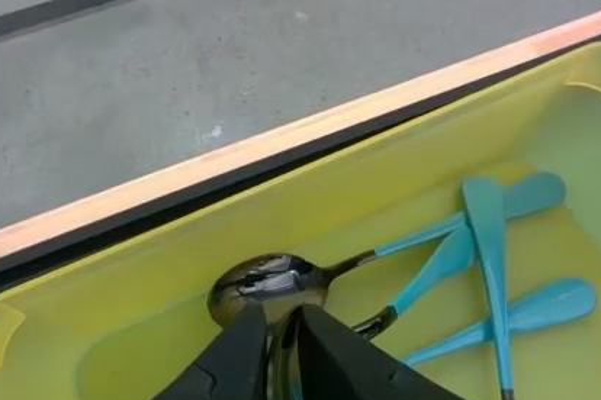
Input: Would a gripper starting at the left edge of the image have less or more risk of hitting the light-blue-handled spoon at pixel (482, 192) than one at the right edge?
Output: Less
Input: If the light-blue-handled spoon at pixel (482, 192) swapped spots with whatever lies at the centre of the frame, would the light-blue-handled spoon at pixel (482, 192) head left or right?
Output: Left
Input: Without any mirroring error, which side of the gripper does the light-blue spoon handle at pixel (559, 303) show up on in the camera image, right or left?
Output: Right
